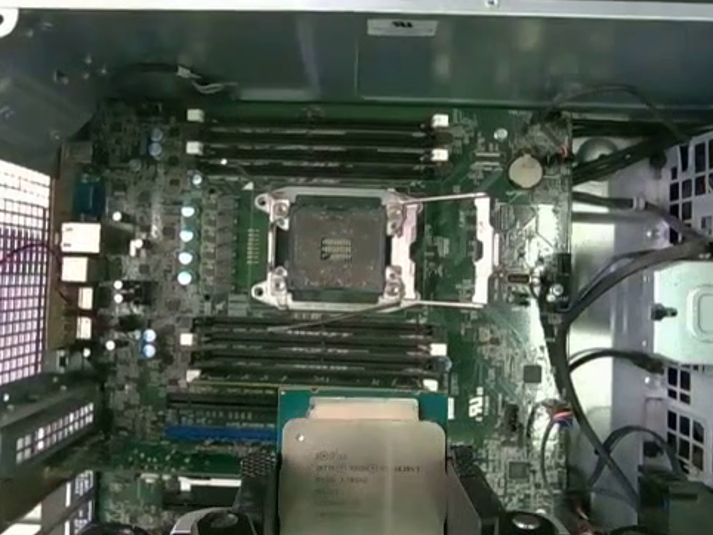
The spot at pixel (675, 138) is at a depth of 36cm.
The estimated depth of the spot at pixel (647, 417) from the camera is 38cm.
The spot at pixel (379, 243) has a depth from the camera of 36cm.
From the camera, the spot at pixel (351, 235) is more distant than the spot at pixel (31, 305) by 5cm.
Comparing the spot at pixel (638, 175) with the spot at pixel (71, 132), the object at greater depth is the spot at pixel (638, 175).
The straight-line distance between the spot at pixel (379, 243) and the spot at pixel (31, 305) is 20cm.
